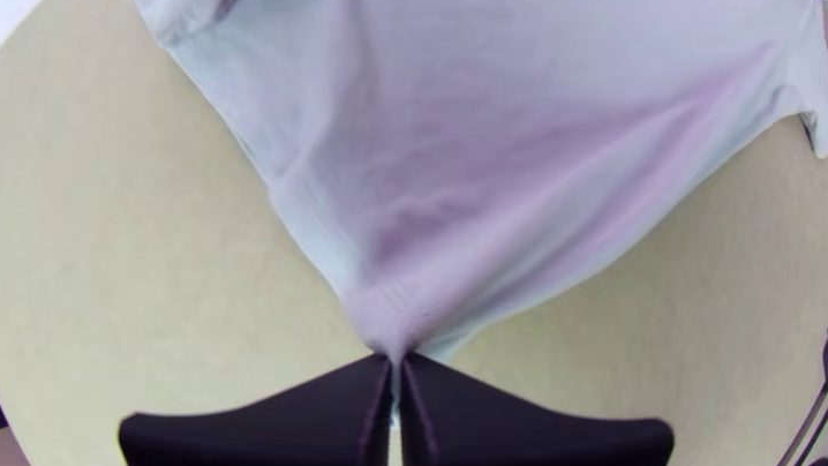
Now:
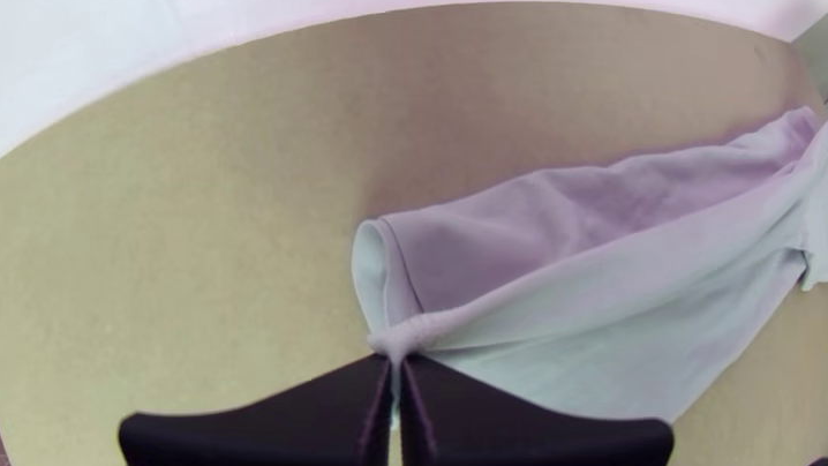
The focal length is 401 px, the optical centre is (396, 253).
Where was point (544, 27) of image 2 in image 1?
out of view
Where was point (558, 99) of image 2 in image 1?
out of view
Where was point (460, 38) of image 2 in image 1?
out of view
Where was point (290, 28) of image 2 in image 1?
out of view
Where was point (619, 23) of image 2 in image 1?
out of view
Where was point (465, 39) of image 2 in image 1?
out of view
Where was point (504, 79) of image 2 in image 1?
out of view
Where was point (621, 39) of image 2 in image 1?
out of view
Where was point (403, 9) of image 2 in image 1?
out of view
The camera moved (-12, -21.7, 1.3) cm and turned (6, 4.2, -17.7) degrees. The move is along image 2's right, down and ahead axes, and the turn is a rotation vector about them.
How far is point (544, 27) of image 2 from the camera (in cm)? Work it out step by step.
Same point in image 1: out of view, so can't triangulate
Depth ≈ 25.0 cm
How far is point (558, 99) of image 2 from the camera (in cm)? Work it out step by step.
Same point in image 1: out of view, so can't triangulate
Depth ≈ 23.8 cm
